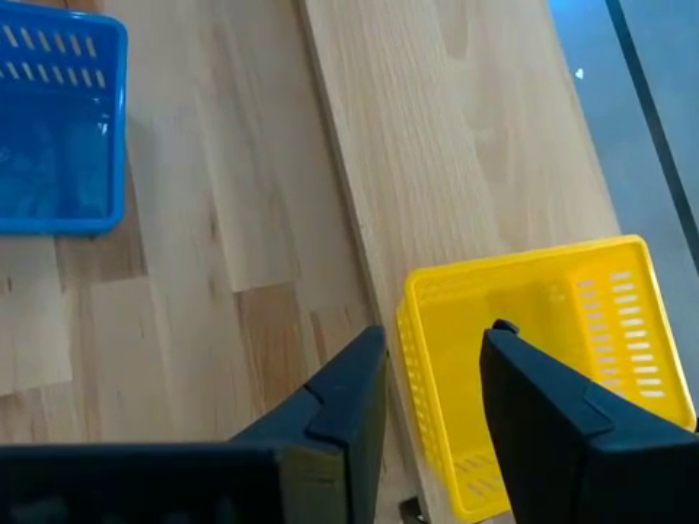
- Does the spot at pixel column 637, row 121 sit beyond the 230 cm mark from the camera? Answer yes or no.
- no
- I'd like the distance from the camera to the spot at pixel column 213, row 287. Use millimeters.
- about 292 mm
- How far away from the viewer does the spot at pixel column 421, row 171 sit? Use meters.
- about 0.297 m
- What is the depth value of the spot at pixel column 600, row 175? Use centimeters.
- about 33.8 cm
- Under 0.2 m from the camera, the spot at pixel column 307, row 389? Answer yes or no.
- yes
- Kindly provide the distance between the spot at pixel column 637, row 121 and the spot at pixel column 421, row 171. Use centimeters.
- about 168.6 cm
